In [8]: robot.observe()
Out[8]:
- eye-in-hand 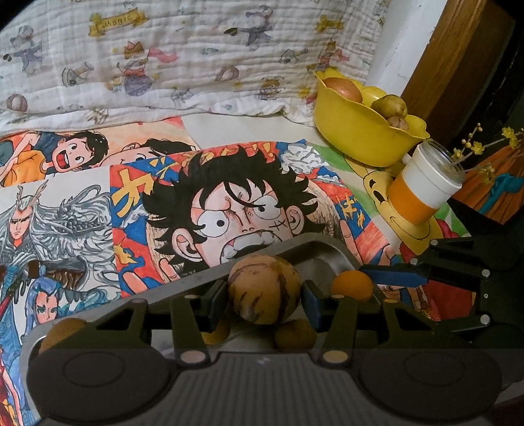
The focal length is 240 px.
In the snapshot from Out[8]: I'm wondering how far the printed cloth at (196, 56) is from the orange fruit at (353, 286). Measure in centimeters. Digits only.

32.4

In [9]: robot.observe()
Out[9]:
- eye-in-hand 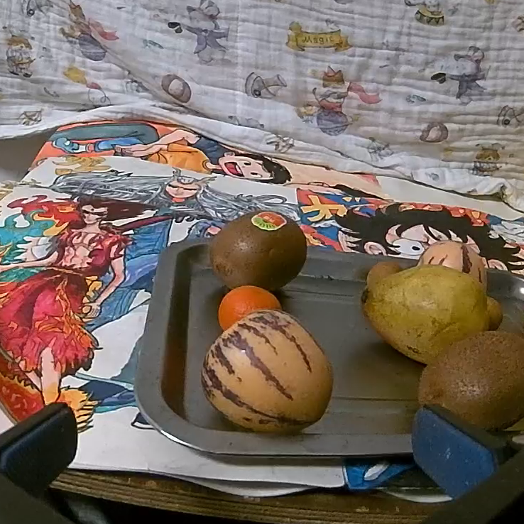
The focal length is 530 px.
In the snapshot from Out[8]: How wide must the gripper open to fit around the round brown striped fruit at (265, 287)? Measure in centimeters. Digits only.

4.6

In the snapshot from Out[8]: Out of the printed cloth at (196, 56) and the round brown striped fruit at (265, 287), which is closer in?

round brown striped fruit

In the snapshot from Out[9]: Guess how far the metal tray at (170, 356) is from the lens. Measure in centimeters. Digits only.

24.7

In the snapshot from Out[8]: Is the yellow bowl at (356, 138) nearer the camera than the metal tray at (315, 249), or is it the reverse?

metal tray

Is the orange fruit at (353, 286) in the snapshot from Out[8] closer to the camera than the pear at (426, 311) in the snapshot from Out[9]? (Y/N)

Y

